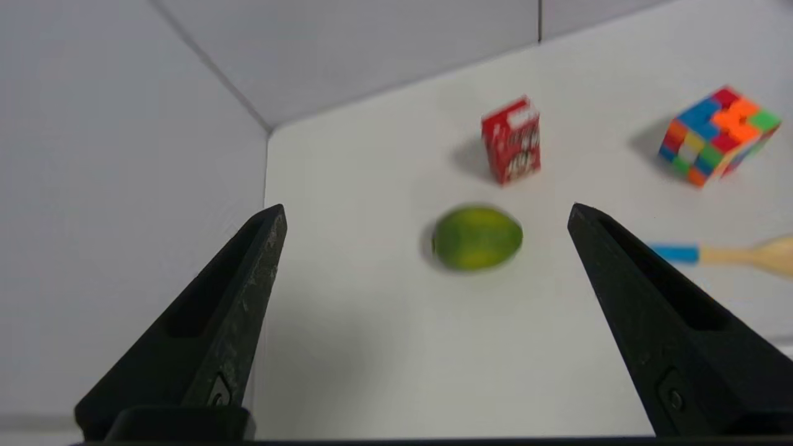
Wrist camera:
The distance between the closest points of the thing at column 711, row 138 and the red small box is 11.3 cm.
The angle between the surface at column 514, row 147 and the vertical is 1 deg.
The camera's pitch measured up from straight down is 33 deg.
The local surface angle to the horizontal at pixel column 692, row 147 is 89 deg.
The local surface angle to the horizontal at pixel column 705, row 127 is 2 deg.
